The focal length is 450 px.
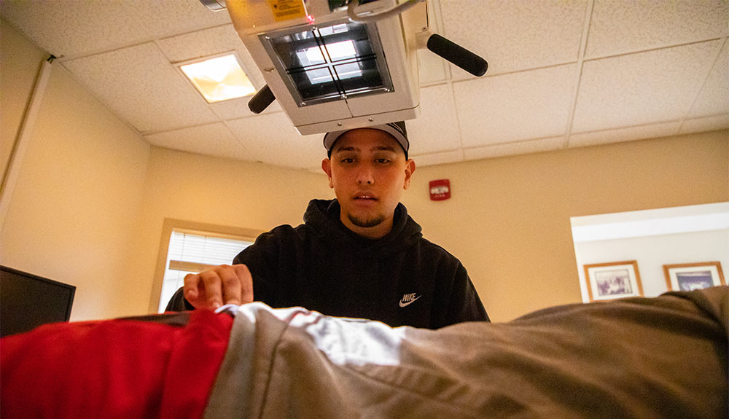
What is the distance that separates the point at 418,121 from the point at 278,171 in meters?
1.06

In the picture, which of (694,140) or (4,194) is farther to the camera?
(694,140)

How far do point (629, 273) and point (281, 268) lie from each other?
13.2ft

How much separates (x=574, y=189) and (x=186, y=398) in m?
2.94

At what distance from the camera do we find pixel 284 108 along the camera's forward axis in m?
0.98

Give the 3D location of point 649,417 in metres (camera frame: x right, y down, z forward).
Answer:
(0.19, 0.14, 0.30)

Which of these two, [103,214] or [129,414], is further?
[103,214]

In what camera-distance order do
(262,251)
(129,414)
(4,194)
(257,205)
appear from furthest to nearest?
1. (257,205)
2. (4,194)
3. (262,251)
4. (129,414)

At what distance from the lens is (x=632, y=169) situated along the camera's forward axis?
9.11ft

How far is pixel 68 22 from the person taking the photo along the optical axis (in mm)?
1894

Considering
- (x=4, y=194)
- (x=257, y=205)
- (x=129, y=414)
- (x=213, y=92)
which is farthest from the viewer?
(x=257, y=205)

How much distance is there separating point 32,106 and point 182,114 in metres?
0.71

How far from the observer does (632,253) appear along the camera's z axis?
4250 millimetres

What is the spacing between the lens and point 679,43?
6.61 feet

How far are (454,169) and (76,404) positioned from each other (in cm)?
294

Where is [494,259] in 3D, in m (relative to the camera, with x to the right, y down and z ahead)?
(0.82, 0.31, 2.81)

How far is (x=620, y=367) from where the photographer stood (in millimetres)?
317

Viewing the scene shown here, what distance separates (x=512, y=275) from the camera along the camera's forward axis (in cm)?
275

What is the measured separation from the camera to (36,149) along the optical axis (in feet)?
6.63

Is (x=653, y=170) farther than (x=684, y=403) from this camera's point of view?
Yes

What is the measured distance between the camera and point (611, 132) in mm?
2719

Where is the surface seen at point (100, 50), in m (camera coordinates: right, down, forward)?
(-1.21, -0.73, 2.05)

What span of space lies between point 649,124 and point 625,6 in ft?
3.54
